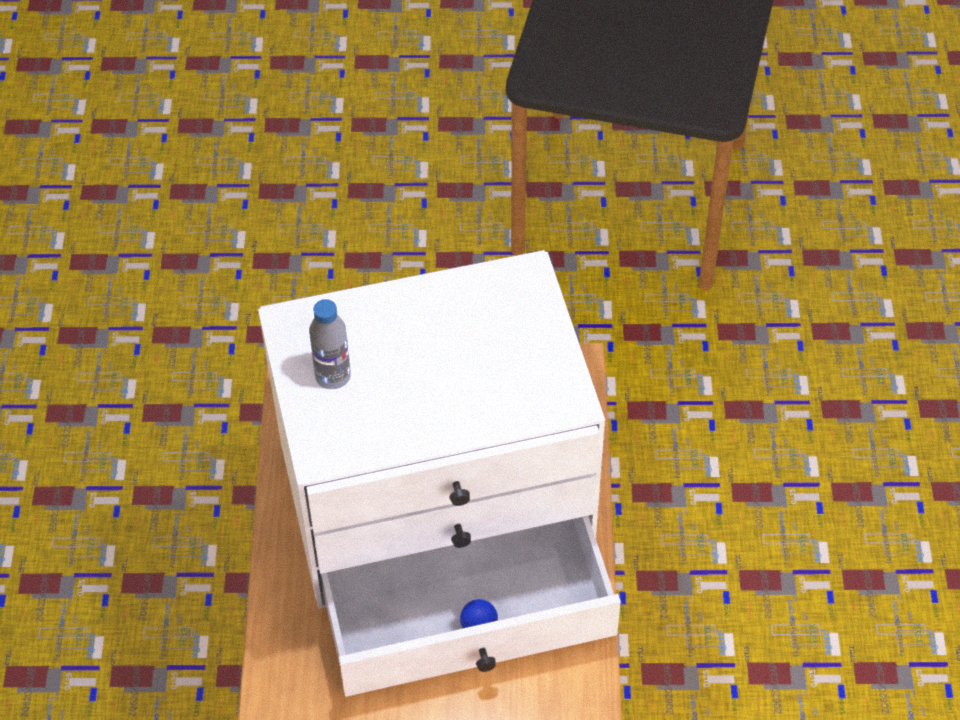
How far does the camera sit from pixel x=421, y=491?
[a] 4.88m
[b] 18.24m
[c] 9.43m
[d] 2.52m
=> d
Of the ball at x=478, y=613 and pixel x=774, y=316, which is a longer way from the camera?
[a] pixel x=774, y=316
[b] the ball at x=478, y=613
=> a
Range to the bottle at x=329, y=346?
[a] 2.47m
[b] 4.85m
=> a
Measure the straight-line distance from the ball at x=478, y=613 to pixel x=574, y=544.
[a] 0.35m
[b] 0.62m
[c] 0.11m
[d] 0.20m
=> d
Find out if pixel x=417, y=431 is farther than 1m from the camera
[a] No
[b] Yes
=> b
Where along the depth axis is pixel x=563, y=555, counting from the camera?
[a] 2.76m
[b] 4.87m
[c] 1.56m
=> a
